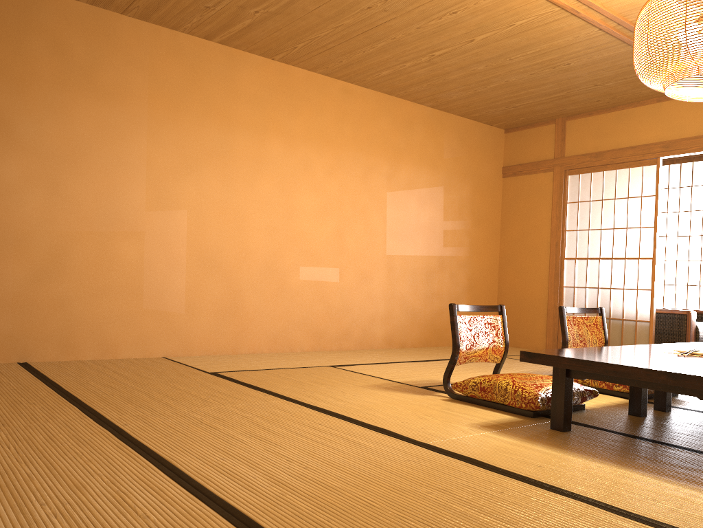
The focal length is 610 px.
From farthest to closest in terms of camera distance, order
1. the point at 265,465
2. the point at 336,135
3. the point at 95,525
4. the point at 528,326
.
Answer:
the point at 528,326 > the point at 336,135 > the point at 265,465 > the point at 95,525

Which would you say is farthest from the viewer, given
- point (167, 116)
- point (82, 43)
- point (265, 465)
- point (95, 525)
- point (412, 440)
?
point (167, 116)

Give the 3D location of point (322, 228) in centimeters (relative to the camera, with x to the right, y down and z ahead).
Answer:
(-27, -43, 554)

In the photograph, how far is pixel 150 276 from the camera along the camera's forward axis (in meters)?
4.58

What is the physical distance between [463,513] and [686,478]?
97 cm

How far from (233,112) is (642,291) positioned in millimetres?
6774

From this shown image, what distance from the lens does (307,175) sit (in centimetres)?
543

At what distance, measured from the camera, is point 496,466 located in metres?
2.20

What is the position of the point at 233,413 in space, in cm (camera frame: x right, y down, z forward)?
(-55, 64, 285)

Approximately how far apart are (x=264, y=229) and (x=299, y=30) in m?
1.61

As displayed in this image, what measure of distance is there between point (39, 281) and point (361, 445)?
2.84 m

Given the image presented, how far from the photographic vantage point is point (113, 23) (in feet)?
14.4

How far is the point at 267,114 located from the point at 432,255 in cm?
231

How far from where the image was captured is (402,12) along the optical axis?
4.17 m

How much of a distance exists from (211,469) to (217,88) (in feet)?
11.9

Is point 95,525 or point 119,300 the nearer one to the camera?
point 95,525

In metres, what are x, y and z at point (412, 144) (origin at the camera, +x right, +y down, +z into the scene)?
(0.63, -1.35, 6.20)

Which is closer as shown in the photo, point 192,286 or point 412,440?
point 412,440

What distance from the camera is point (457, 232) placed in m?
6.64

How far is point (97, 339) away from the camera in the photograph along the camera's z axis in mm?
4361

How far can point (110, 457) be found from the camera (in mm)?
2080

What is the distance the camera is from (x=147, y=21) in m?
4.52

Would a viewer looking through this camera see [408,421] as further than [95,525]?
Yes
